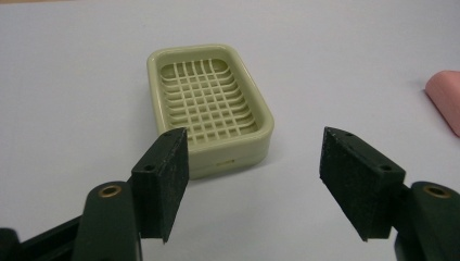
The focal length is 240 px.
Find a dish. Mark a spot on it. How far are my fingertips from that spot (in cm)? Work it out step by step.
Where the fingertips would meet: pixel (250, 146), depth ~ 11.4 cm
Dish: pixel (209, 107), depth ~ 20.2 cm
Ahead = object depth - fingertip depth = 20.2 - 11.4 = 8.8 cm
Right of the fingertips ~ -2.7 cm
Down from the fingertips ~ -2.8 cm
Straight-line distance = sqrt(ahead**2 + right**2 + down**2) = sqrt(8.8**2 + (-2.7)**2 + (-2.8)**2) = 9.6 cm
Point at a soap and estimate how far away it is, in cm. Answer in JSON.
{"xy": [446, 100], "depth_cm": 23.5}
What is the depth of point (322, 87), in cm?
25.5
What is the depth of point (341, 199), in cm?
8.8
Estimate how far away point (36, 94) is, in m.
0.21
